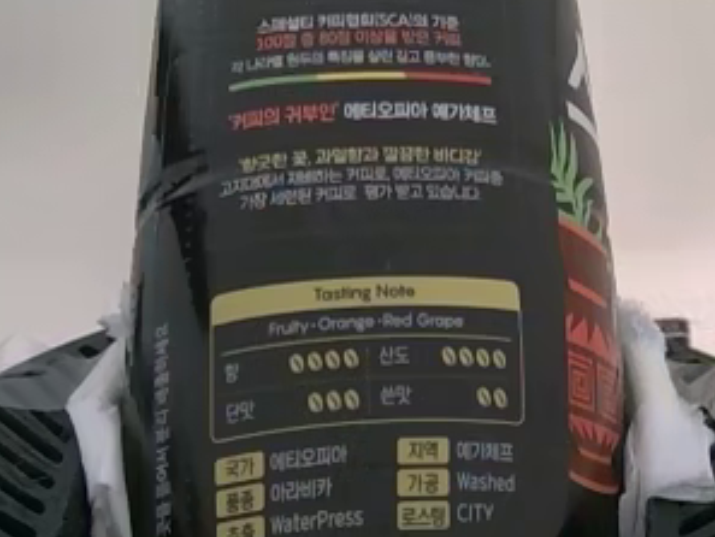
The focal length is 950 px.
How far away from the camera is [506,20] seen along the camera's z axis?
0.109 meters

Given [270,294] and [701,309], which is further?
[701,309]

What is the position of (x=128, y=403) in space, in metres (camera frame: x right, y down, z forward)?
(-0.025, 0.015, 0.104)

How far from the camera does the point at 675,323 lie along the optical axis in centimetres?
24.8

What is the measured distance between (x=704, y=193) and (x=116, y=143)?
0.188m

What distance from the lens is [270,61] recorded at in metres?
0.107

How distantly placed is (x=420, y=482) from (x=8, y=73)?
29.8cm

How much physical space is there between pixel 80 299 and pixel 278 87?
228 mm

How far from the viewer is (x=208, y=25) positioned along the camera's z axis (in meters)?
0.112

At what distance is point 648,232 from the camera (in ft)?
0.863

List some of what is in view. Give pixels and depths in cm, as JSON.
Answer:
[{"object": "black coffee bottle", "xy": [374, 246], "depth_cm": 9.7}]

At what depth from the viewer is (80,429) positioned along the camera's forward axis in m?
0.098

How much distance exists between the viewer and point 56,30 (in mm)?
342

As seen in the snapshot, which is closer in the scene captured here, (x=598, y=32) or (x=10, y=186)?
(x=598, y=32)

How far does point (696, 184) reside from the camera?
0.859 ft

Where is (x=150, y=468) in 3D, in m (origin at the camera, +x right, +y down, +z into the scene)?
(-0.021, 0.021, 0.098)

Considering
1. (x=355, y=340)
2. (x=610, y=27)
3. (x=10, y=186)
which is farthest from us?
(x=10, y=186)

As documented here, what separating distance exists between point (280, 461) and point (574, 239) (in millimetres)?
40
